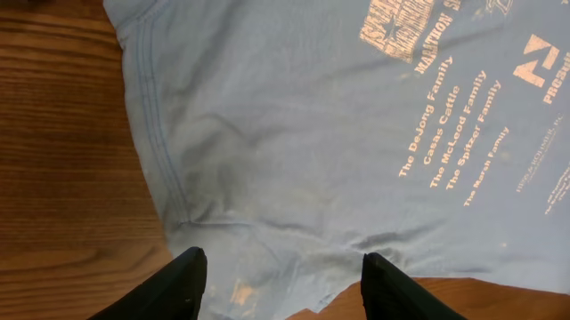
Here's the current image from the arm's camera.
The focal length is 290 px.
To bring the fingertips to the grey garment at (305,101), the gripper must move two centimetres right, one centimetre up and fifteen centimetres forward.
